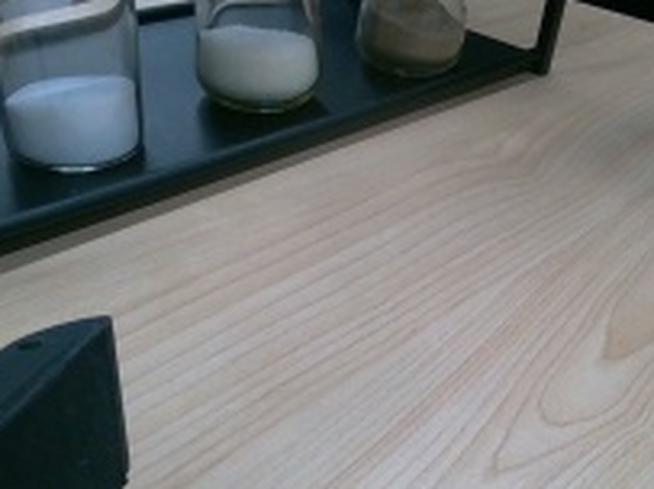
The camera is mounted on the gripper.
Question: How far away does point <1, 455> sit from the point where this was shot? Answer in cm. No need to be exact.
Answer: 7 centimetres

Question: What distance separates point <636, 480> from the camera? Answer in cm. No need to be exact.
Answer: 23 centimetres

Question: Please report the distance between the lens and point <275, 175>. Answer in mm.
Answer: 394 millimetres

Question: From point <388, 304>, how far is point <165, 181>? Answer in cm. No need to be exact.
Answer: 13 centimetres

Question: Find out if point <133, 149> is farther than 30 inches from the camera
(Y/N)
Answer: N

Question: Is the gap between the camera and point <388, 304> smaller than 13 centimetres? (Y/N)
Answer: N

